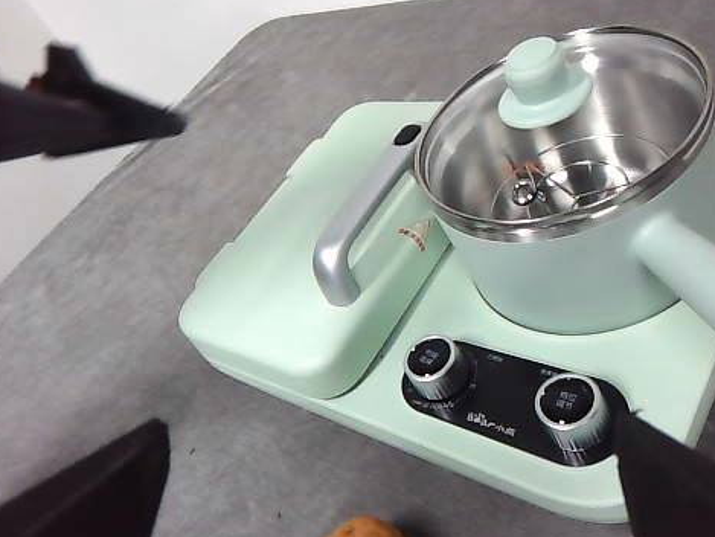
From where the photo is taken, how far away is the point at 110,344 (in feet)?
2.238

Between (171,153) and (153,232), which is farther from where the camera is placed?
(171,153)

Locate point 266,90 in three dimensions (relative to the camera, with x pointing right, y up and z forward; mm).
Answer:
(-122, 238, 929)

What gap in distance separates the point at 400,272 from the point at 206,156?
50.2cm

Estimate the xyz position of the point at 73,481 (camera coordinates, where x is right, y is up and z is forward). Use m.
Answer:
(-0.040, -0.030, 0.099)

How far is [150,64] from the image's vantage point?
1375 millimetres

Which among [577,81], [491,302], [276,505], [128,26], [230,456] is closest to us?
[577,81]

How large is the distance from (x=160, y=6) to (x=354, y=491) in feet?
3.394

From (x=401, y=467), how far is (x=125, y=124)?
0.865 feet

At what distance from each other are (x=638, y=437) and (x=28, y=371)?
0.716 metres

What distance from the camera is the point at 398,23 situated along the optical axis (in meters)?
0.896

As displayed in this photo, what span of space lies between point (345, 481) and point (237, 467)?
93 mm

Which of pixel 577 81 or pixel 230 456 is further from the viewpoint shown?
pixel 230 456

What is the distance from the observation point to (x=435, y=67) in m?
0.772

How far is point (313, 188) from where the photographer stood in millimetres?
543

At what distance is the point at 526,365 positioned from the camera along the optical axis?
38.2cm

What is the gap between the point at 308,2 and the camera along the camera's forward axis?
1038 millimetres

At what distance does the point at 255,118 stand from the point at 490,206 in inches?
22.12

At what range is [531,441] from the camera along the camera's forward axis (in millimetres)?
350

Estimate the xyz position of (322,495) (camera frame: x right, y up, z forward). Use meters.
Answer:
(-0.023, -0.149, 0.453)

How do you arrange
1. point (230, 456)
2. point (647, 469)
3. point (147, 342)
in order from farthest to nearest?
point (147, 342)
point (230, 456)
point (647, 469)

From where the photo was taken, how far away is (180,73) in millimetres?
1340

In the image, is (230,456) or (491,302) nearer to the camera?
(491,302)
